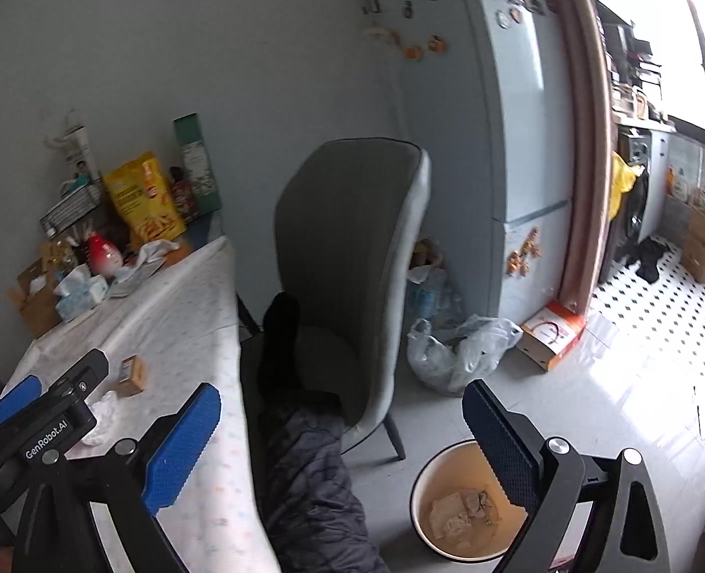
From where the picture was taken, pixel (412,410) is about 103.2 cm away.
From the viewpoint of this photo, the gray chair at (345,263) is 66.2 cm away.
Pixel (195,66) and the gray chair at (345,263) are 89.9 cm apart.
